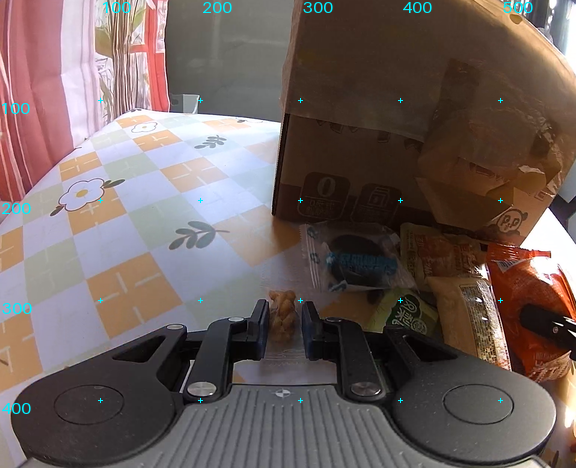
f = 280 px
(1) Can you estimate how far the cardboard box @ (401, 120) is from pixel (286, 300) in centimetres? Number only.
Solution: 14.1
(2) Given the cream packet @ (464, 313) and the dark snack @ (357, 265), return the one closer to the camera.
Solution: cream packet
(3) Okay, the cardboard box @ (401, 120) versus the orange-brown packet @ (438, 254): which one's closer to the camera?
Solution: cardboard box
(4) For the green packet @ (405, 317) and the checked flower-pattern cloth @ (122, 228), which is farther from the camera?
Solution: checked flower-pattern cloth
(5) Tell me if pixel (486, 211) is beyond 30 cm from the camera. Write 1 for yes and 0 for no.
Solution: 0
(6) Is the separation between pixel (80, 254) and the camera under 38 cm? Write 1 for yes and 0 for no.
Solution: 1
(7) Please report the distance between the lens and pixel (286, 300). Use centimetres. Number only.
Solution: 15.5
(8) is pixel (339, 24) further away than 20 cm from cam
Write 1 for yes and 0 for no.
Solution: 0
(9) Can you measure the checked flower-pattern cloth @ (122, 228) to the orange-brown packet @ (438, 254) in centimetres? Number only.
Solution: 25.9
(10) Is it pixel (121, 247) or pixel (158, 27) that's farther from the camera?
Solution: pixel (158, 27)
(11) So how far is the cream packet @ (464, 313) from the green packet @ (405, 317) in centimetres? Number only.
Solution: 4.1
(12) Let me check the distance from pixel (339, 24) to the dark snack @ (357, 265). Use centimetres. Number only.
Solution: 15.8
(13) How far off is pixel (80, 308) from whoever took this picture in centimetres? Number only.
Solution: 14.5
